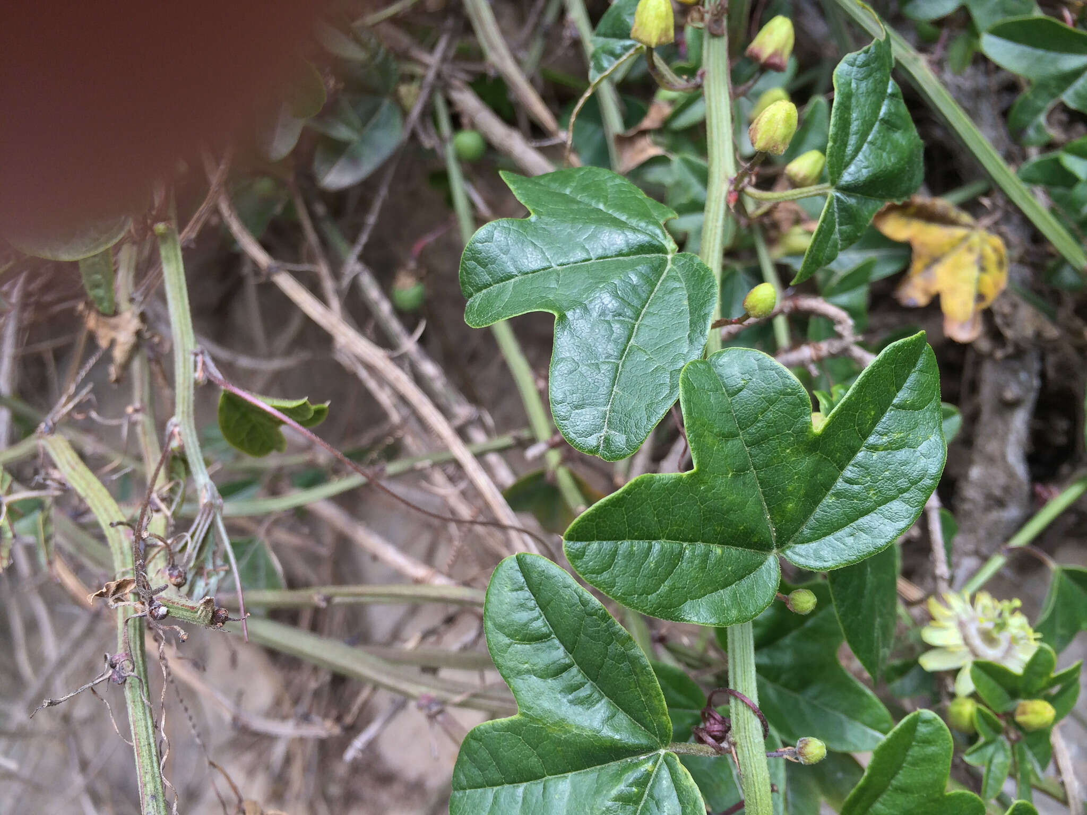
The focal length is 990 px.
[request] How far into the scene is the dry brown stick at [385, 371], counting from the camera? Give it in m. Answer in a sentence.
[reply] The distance between the lens and the dry brown stick at [385, 371] is 0.239 m.
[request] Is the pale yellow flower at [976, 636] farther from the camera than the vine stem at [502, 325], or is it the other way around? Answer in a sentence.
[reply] Of the pale yellow flower at [976, 636] and the vine stem at [502, 325], the one sitting further away is the vine stem.
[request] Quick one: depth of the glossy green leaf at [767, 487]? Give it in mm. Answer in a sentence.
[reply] The depth of the glossy green leaf at [767, 487] is 155 mm.
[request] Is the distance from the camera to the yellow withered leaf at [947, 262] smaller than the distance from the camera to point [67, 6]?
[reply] No.
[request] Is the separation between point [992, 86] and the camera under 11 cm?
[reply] No.
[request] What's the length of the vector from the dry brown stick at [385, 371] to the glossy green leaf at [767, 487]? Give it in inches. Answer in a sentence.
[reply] The distance of the dry brown stick at [385, 371] from the glossy green leaf at [767, 487] is about 4.5 in.
